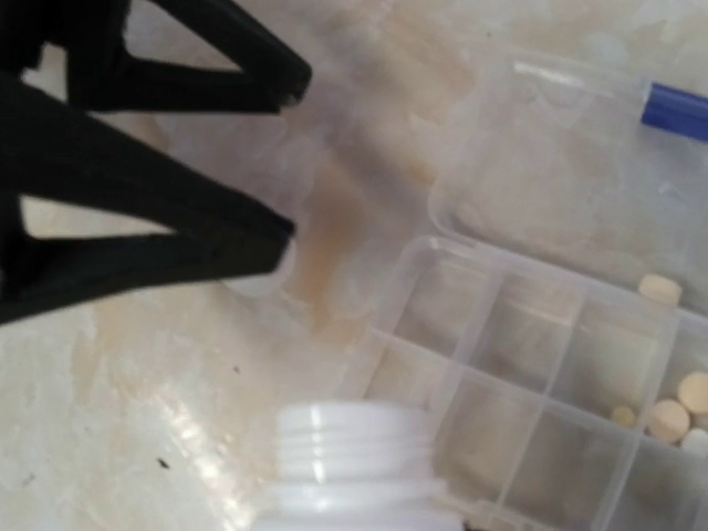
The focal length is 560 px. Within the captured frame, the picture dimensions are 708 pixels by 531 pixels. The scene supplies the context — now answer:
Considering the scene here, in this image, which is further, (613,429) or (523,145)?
(523,145)

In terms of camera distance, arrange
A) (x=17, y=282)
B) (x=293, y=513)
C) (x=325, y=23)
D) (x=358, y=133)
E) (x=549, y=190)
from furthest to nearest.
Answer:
(x=325, y=23)
(x=358, y=133)
(x=549, y=190)
(x=17, y=282)
(x=293, y=513)

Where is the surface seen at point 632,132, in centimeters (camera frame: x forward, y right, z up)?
(17.3, 9.4, 4.5)

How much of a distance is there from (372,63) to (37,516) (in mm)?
217

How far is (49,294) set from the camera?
0.381ft

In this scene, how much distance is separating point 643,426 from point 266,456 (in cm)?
11.0

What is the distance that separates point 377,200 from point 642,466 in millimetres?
117

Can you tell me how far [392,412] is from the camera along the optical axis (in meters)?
0.079

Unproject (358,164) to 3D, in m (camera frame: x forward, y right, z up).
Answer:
(0.200, 0.004, 0.036)

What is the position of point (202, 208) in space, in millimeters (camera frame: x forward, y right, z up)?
(106, -28, 11)

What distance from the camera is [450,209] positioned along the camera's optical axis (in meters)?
0.183

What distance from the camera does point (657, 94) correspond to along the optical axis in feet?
0.510

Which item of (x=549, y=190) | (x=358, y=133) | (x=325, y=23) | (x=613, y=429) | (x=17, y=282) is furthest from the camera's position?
(x=325, y=23)

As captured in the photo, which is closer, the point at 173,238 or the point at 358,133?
the point at 173,238

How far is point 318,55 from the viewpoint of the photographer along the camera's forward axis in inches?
9.01

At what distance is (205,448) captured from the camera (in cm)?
17.5

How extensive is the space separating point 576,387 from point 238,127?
0.161 m

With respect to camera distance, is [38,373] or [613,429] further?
[38,373]

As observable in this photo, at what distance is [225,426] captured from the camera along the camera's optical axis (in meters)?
0.176

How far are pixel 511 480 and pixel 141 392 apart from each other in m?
0.127

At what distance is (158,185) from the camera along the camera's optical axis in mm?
100

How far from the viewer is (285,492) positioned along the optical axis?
0.078 meters

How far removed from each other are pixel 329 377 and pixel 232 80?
0.095m
